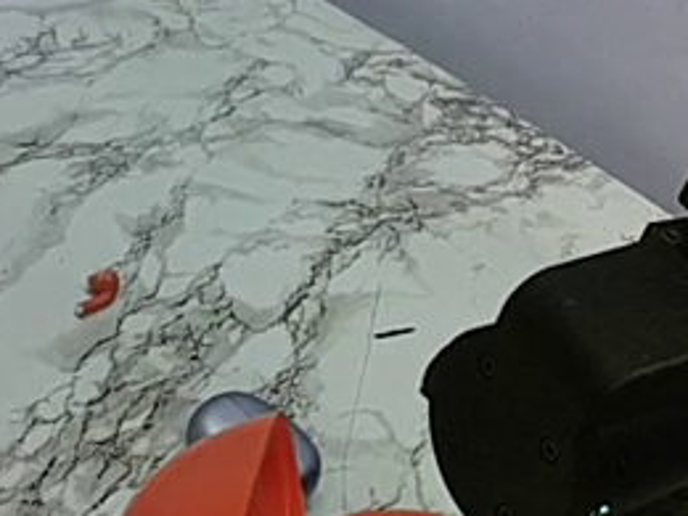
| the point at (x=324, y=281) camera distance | 53.0 centimetres |
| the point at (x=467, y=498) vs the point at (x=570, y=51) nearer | the point at (x=467, y=498) |
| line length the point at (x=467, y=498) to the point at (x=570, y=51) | 66.7 centimetres |
